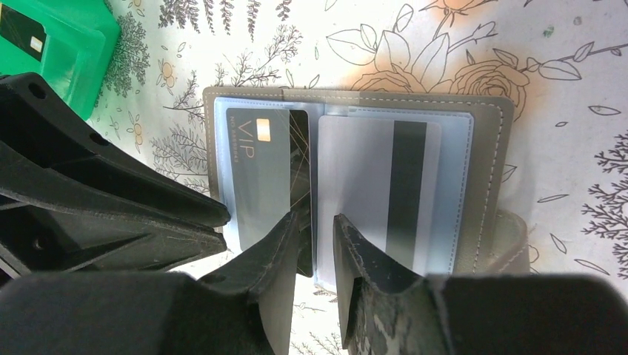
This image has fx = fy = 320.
line length point <142, 131> to the card holder @ <489, 185>:
0.24 metres
which farther point <314, 188> vs point <435, 253>:
point <314, 188>
farther from lens, point <543, 92> or point <142, 131>:
point <142, 131>
point <521, 133> depth value:
0.11 metres
depth excess of point <23, 250> over point <242, 261>:
0.05 metres
point <543, 92> ↔ point <435, 253> distance:
0.07 metres
